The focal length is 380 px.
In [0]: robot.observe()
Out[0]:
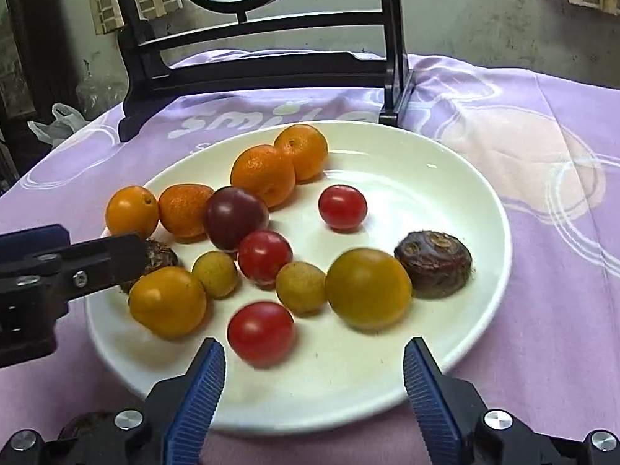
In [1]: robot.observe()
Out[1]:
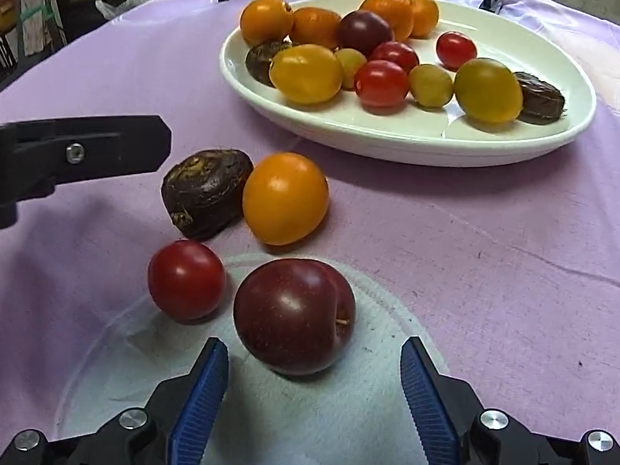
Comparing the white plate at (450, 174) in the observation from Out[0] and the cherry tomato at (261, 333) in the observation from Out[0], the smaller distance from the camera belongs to the cherry tomato.
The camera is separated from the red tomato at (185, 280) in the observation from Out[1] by 12.9 cm.
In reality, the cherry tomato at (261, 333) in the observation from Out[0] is 3.1 cm wide.
